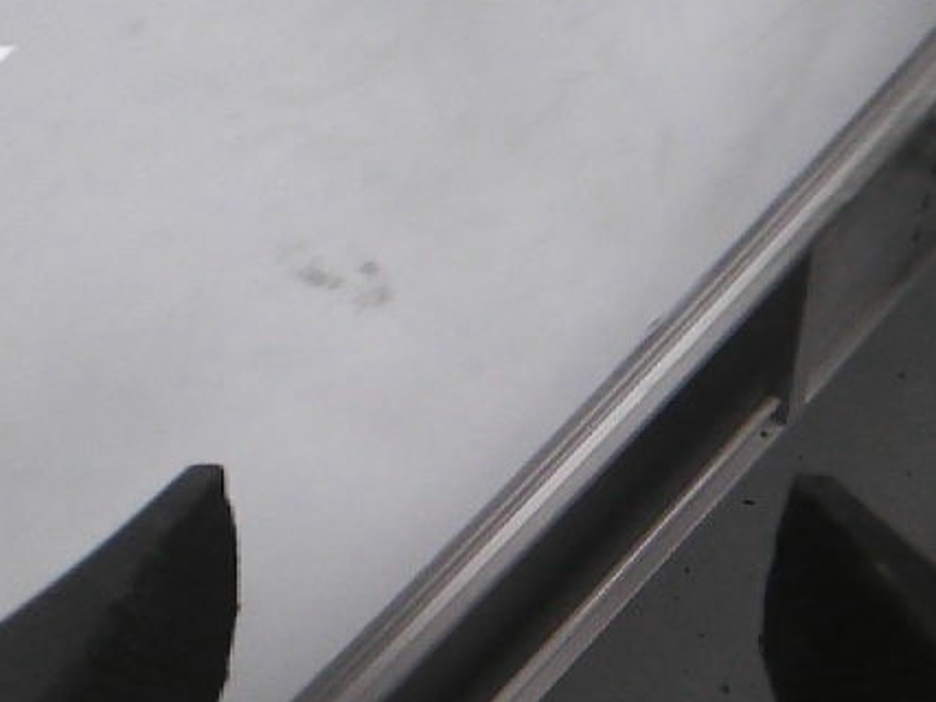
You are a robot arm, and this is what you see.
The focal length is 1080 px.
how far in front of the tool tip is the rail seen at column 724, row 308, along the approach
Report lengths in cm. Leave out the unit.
19.3
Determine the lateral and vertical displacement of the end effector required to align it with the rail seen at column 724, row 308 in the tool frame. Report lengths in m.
right by 0.068 and down by 0.059
